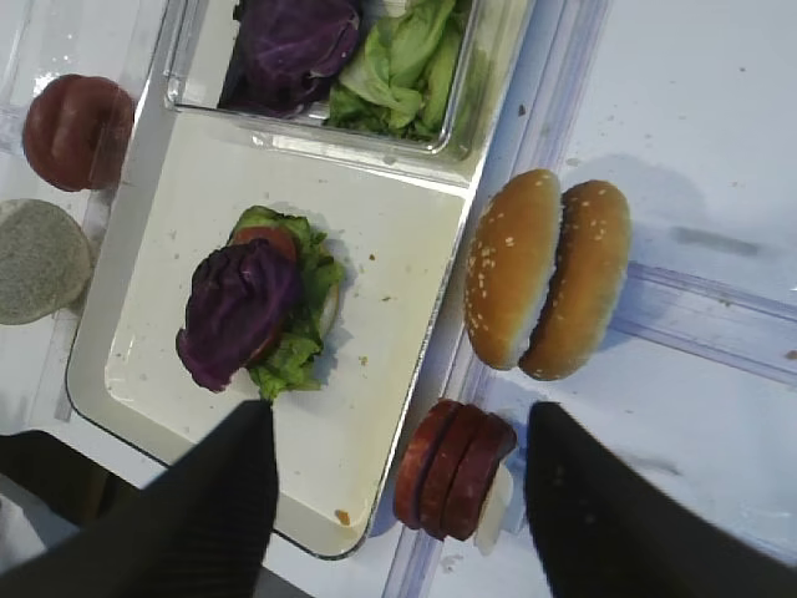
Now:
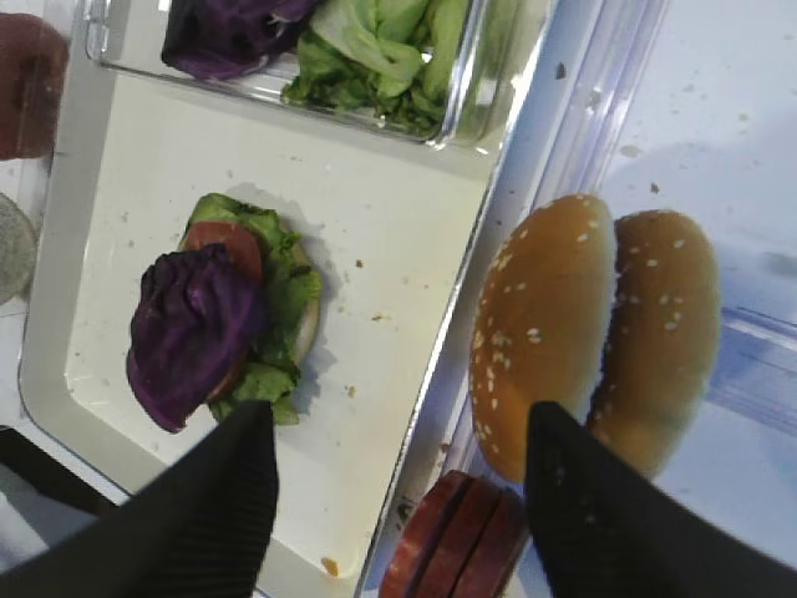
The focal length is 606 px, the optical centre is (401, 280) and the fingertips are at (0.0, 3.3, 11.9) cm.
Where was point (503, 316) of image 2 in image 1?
[489, 236]
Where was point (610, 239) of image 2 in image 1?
[558, 186]
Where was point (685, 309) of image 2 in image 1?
[607, 227]
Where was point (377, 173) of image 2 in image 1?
[387, 188]
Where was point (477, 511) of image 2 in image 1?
[470, 420]
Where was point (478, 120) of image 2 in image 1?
[463, 145]
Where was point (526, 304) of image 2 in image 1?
[504, 224]
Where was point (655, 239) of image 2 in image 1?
[588, 191]
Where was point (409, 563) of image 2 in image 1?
[420, 455]
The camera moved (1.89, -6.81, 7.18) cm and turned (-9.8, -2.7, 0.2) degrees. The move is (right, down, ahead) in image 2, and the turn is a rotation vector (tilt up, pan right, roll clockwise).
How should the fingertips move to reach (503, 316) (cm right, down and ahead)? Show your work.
Same point in image 1: (489, 236)
Lens distortion: small
With the camera's turn undone = (489, 236) rotated by (9.8, 2.7, -0.2) degrees = (521, 128)
Shift in y = 128 - 316 = -188 px
Pixels from centre = 128 - 280 = -152 px
Depth = (focal length * move down - pixels from centre * move ahead) / shift = (606 * (-6.81) - (-152) * 7.18) / (-188) = (-4126.86 - (-1091.36)) / (-188) = -3035.5 / (-188) = 16.1 cm
Right of the camera = (x - centre x) * depth / focal length = (503 - 401) * 16.1 / 606 = 2.7 cm
Down from the camera = (y - centre y) * depth / focal length = (316 - 280) * 16.1 / 606 = 1.0 cm
Offset = (right, down, depth) - fingertips = (2.7, 1.0, 16.1) - (0.0, 3.3, 11.9) = (2.7, -2.3, 4.2) cm
Between the fingers? no
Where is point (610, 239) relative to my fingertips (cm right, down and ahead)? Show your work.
Same point in image 1: (558, 186)
Lens distortion: small
With the camera's turn undone = (558, 186) rotated by (9.8, 2.7, -0.2) degrees = (596, 73)
Shift in y = 73 - 239 = -166 px
Pixels from centre = 73 - 280 = -207 px
Depth = (focal length * move down - pixels from centre * move ahead) / shift = (606 * (-6.81) - (-207) * 7.18) / (-166) = (-4126.86 - (-1486.26)) / (-166) = -2640.6 / (-166) = 15.9 cm
Right of the camera = (x - centre x) * depth / focal length = (610 - 401) * 15.9 / 606 = 5.5 cm
Down from the camera = (y - centre y) * depth / focal length = (239 - 280) * 15.9 / 606 = -1.1 cm
Offset = (right, down, depth) - fingertips = (5.5, -1.1, 15.9) - (0.0, 3.3, 11.9) = (5.5, -4.4, 4.0) cm
Between the fingers? no
